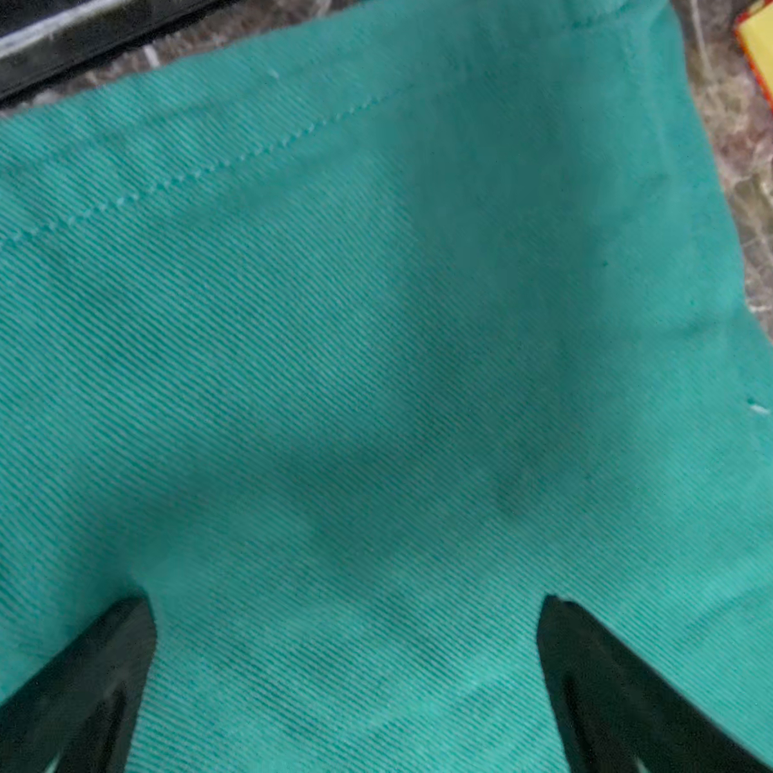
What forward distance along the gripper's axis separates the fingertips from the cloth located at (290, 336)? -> 3.4 cm
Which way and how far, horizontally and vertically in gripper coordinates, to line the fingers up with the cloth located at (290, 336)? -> left by 1.3 cm and up by 5.0 cm
